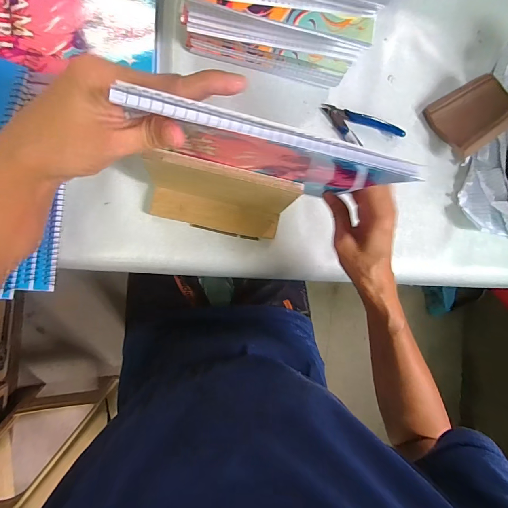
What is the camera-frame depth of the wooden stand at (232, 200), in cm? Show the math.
Edge pixels: (143, 159), (298, 197)
True size across the view: about 17.7 cm
Size in pixels = sqrt((298 - 143)^2 + (197 - 159)^2) = 160 px
Focal length: about 310 px
Depth = focal length * true size / size in pixels = 310 * 17.7 / 160 = 34.3 cm
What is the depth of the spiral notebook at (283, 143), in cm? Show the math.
Edge pixels: (108, 95), (418, 180)
True size across the view: about 25.4 cm
Size in pixels = sqrt((418 - 108)^2 + (180 - 95)^2) = 321 px
Depth = focal length * true size / size in pixels = 310 * 25.4 / 321 = 24.5 cm
